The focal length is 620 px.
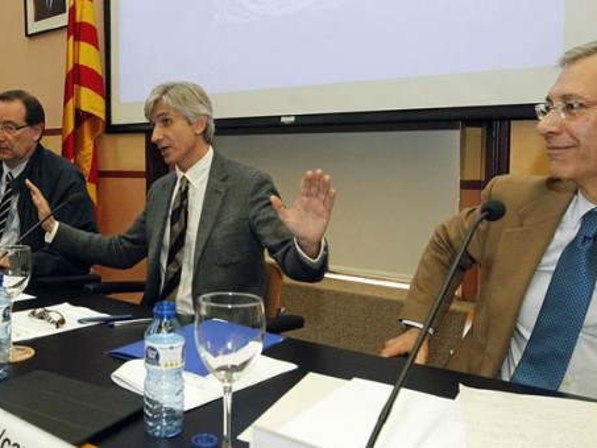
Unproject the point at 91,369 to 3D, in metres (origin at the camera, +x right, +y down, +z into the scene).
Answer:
(-0.39, 0.27, 1.15)

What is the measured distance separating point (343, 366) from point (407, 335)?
0.39 metres

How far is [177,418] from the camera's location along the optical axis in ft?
2.95

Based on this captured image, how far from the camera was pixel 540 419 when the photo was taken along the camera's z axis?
3.10 ft

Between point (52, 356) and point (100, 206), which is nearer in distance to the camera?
point (52, 356)

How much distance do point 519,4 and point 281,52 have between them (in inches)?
41.7

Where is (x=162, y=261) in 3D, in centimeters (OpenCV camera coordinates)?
(-49, 13, 221)

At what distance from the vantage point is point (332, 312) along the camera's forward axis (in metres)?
2.85

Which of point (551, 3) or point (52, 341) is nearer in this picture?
point (52, 341)

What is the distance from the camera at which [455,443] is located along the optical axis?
34.1 inches

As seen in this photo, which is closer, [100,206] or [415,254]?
[415,254]

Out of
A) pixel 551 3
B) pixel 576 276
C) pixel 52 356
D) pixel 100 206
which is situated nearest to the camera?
pixel 52 356

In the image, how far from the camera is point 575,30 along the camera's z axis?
2158 mm

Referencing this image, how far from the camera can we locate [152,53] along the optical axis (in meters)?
3.44

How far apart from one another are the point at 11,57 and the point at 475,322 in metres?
4.02

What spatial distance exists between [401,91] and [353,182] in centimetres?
56

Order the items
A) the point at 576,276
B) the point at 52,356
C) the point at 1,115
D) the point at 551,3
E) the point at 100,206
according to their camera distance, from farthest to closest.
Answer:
1. the point at 100,206
2. the point at 1,115
3. the point at 551,3
4. the point at 576,276
5. the point at 52,356

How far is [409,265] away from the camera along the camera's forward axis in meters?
2.86

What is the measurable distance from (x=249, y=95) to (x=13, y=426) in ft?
7.91

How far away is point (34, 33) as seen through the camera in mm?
4155

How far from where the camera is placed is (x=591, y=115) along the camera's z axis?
146 cm

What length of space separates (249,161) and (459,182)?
1.17 metres

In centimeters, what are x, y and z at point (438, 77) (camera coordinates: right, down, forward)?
(54, -57, 246)
